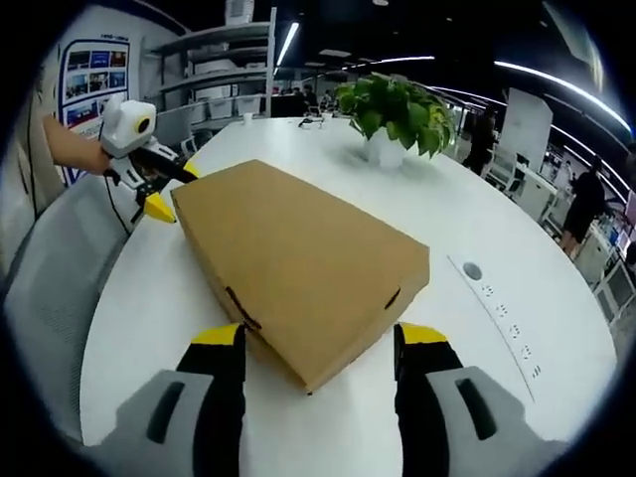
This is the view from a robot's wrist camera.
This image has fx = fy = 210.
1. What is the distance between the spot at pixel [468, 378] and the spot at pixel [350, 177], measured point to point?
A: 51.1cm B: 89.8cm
A
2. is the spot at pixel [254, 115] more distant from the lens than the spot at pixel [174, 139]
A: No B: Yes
B
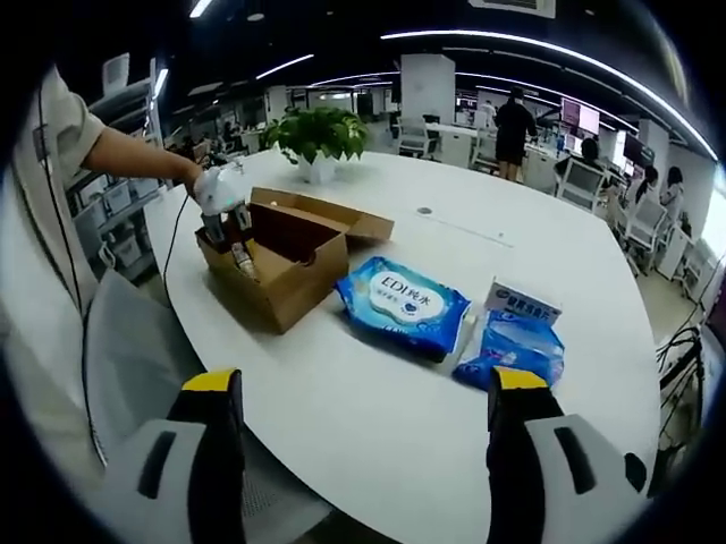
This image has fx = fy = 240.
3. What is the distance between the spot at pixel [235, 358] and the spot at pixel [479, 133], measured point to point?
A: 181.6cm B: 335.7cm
B
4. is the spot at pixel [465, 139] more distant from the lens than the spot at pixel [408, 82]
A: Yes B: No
B
